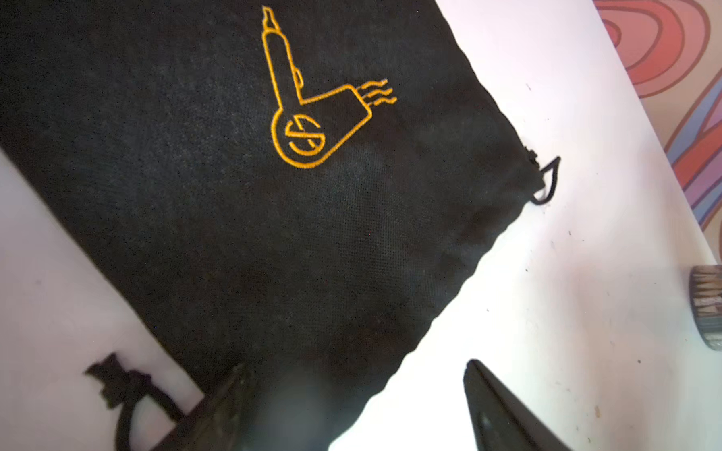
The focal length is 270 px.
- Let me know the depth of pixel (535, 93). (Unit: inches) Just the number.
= 8.8
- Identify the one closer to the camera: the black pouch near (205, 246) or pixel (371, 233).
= black pouch near (205, 246)
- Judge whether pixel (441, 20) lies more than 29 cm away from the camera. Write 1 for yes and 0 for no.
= 0
